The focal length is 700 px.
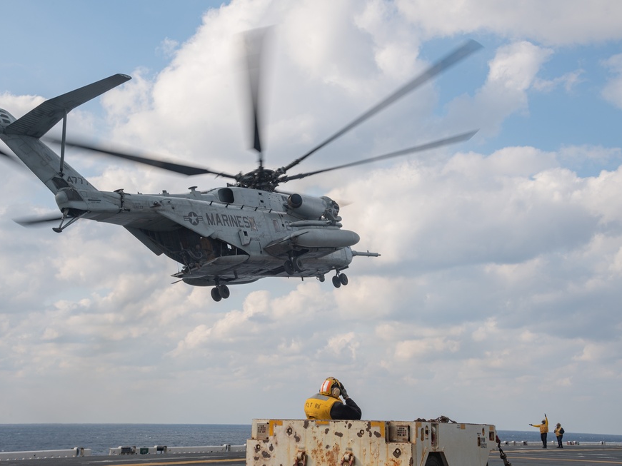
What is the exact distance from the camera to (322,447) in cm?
970

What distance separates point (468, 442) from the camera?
1086 centimetres

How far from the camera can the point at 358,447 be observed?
9.42 meters

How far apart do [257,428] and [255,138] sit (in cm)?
1969

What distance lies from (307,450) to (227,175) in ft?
73.5

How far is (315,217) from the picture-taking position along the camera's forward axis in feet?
108

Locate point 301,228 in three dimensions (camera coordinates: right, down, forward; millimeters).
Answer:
(-456, -195, 31715)

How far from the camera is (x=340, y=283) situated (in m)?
33.8

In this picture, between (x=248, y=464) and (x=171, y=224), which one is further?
(x=171, y=224)

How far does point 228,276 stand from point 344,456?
73.3 ft

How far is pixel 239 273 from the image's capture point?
3133 cm

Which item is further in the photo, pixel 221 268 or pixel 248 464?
pixel 221 268

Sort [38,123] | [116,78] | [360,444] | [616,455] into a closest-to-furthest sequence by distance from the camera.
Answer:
1. [360,444]
2. [116,78]
3. [38,123]
4. [616,455]

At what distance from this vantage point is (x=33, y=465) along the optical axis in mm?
20140

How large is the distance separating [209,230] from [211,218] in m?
0.56

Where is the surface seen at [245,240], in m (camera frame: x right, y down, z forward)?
(-2.78, 0.30, 29.43)

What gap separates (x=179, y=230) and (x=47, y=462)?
35.4 feet

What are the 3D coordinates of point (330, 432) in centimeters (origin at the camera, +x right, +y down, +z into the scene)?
(27, 276, 968)

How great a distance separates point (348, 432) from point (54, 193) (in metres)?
20.0

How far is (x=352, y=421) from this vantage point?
9571 mm

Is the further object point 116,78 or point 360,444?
point 116,78

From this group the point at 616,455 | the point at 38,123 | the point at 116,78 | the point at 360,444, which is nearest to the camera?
the point at 360,444

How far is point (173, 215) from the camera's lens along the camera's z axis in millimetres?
27599
